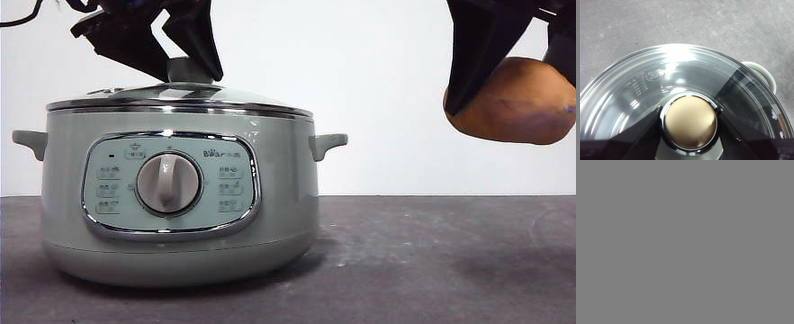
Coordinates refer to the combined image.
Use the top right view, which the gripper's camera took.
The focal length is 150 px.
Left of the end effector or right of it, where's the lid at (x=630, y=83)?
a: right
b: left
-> b
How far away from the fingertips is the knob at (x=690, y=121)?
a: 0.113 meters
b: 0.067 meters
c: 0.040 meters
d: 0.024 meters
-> d
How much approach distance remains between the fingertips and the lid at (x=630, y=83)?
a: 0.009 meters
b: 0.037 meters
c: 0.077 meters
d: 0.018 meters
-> c
